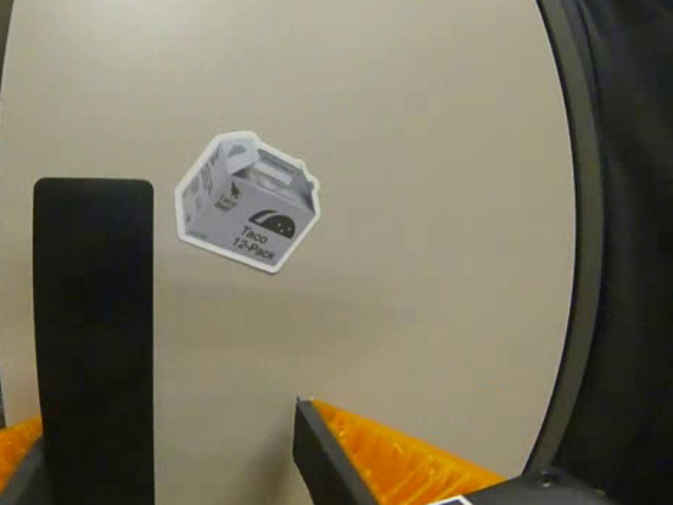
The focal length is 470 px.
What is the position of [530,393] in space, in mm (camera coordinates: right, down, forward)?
(103, 79, 206)

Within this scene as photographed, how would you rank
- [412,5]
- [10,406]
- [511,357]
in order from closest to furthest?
[10,406]
[412,5]
[511,357]

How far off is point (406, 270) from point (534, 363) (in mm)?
94

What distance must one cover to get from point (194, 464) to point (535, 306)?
6.58 inches

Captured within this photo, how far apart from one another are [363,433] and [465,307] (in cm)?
8.2

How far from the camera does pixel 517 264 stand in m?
0.198

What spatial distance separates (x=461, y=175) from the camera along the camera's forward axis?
18.7 cm

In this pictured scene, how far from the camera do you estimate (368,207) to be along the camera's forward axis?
0.174m

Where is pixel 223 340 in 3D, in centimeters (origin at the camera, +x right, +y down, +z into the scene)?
(-4.0, 3.7, 16.1)

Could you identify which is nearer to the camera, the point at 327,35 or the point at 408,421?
the point at 327,35

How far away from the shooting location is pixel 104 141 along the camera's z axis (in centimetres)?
14.2

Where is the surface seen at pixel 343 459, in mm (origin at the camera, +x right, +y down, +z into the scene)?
(7, 65, 116)

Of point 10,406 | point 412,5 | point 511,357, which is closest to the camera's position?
point 10,406

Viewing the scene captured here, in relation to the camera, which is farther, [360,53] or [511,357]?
[511,357]

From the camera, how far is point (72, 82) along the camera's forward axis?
0.448 feet

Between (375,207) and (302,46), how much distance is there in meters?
0.076

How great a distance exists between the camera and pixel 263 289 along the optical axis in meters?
0.164

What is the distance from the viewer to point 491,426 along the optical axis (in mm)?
201

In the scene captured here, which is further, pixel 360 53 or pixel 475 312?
pixel 475 312

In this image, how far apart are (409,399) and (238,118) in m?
0.146

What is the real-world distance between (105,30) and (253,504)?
0.231 metres

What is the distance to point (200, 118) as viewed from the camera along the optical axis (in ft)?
0.500

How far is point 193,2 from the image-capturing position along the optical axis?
14.8cm
